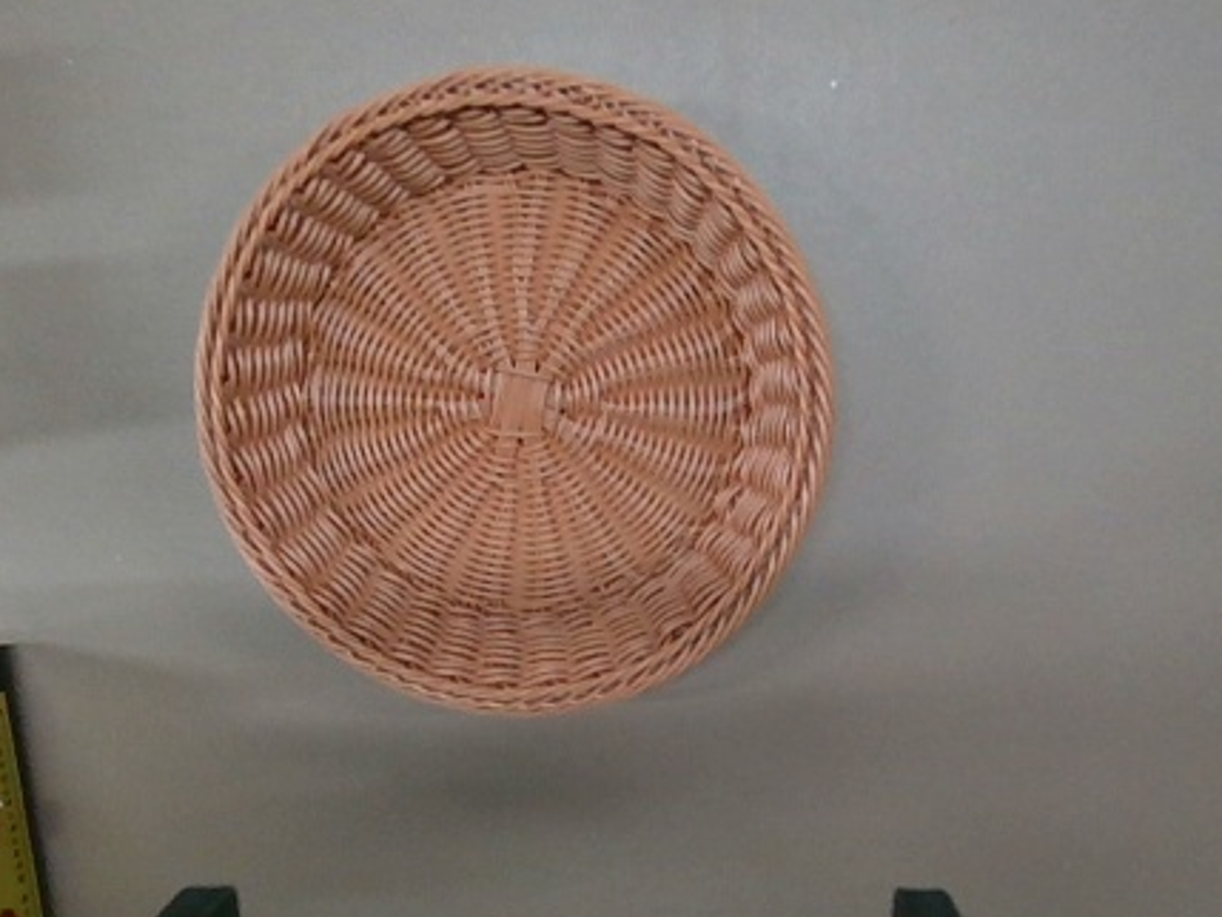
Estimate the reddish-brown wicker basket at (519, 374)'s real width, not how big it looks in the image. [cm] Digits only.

29.0

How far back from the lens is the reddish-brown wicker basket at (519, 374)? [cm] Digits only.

54.4

